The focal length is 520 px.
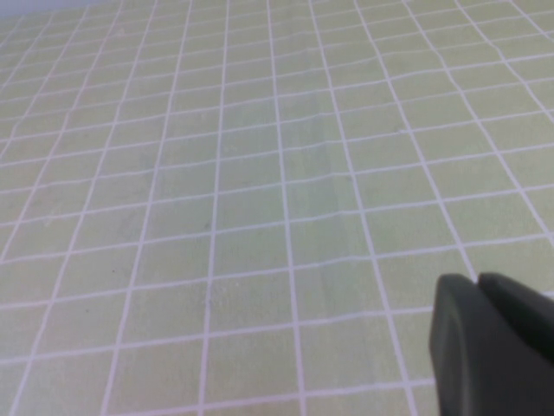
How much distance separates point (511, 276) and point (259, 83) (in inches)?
12.38

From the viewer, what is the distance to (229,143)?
1.474ft

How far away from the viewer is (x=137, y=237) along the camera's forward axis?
37.6 centimetres

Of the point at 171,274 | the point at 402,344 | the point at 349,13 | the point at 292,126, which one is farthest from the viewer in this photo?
the point at 349,13

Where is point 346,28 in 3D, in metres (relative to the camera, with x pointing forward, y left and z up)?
(0.584, -0.079, 0.211)

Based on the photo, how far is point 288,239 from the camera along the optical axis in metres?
0.350

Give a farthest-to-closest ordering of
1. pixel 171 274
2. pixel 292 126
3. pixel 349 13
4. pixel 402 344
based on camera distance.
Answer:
1. pixel 349 13
2. pixel 292 126
3. pixel 171 274
4. pixel 402 344

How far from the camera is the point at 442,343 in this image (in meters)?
0.112

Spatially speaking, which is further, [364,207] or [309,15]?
[309,15]

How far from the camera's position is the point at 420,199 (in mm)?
359

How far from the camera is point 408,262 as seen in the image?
1.047 ft

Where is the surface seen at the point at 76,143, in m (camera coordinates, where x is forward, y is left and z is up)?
(0.488, 0.183, 0.070)

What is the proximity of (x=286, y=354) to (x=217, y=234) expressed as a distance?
11.2 centimetres

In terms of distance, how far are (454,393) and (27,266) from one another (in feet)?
1.113

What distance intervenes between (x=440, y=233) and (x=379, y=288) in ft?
0.192

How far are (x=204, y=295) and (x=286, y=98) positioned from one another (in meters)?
0.236

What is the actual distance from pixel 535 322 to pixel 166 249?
0.293 meters

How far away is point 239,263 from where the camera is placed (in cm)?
34.1

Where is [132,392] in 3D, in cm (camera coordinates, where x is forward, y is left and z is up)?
(28.2, 7.6, -9.2)

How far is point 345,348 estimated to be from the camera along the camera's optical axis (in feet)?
0.922

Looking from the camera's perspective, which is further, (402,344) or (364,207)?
(364,207)

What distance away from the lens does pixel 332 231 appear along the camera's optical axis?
349 millimetres

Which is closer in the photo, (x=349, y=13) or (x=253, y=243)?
(x=253, y=243)
